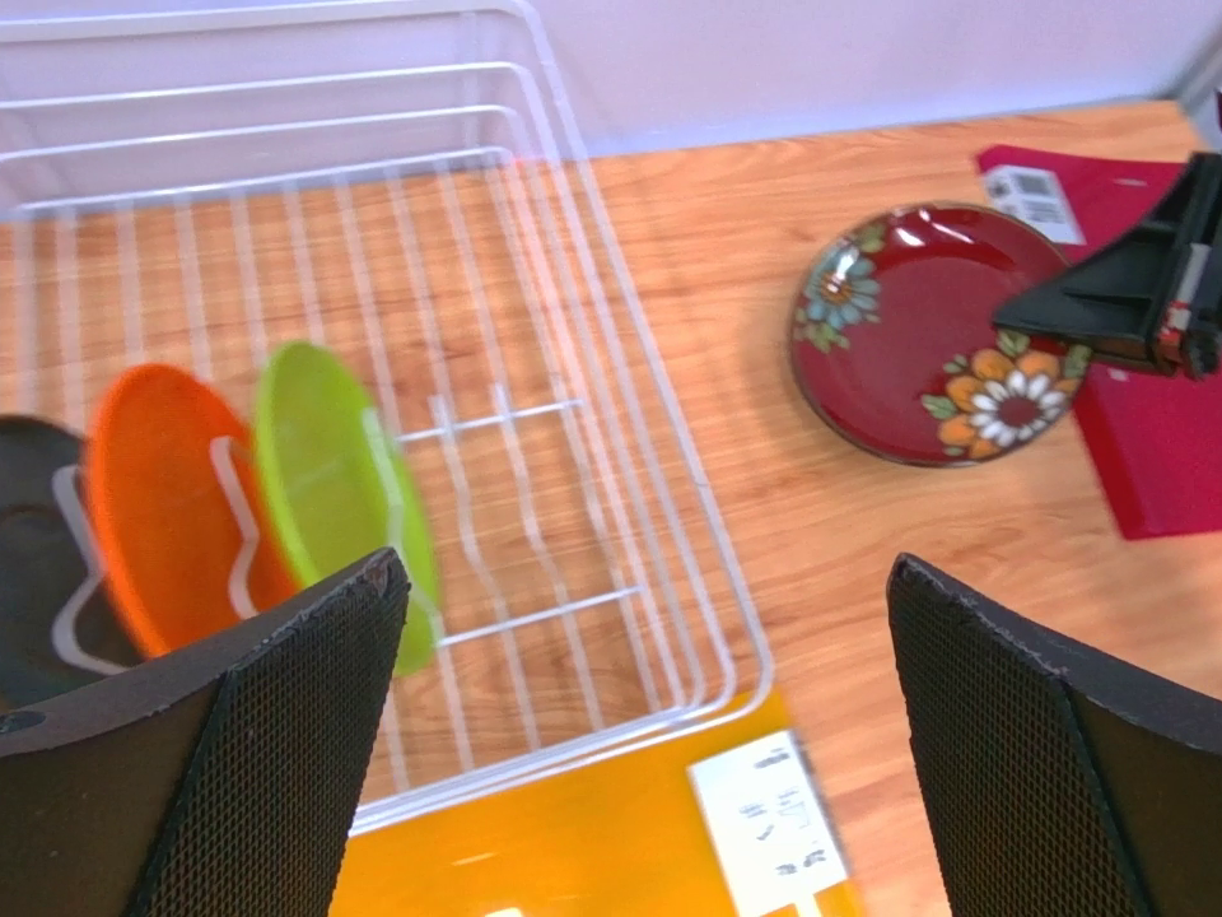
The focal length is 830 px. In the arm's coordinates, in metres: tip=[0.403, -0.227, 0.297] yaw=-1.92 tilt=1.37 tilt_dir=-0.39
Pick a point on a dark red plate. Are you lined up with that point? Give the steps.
Dark red plate: at (923, 334)
Where the gripper would land if it went straight down: (558, 775)
Gap right in the picture: about 0.202 m
Gap up in the picture: about 0.250 m
Picture right, in the arm's axes = (cos(yaw), sin(yaw)) = (cos(-1.92), sin(-1.92)) = (-0.342, -0.940)
Picture up, in the arm's axes = (-sin(yaw), cos(yaw)) = (0.940, -0.342)
Move = gap right * picture right + gap up * picture up = 0.202 * (-0.342, -0.940) + 0.250 * (0.940, -0.342) = (0.166, -0.275) m
New position = tip + move = (0.403, -0.227) + (0.166, -0.275) = (0.569, -0.502) m
Distance to move = sqrt(0.166^2 + (-0.275)^2) = 0.321 m
Lined up (within 0.02 m)? 0.321 >= 0.02, so no
